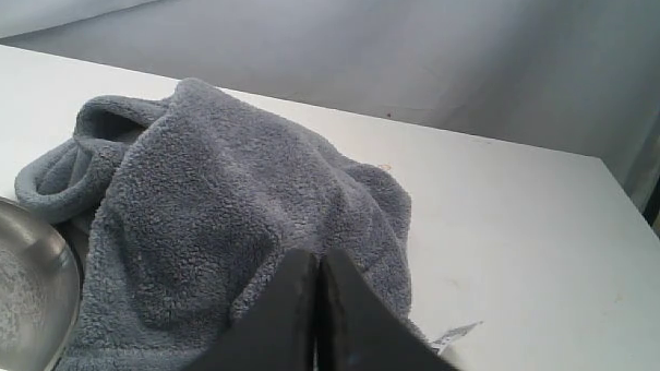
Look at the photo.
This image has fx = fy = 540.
| left/right shift for the plate at [21, 275] | left 19.0cm |
| the towel at [193, 187] approach depth from the fingertips | 19.1cm |
| forward gripper travel left to the plate at [21, 275] | 21.2cm |
| lateral move to align with the towel at [193, 187] | left 6.8cm |
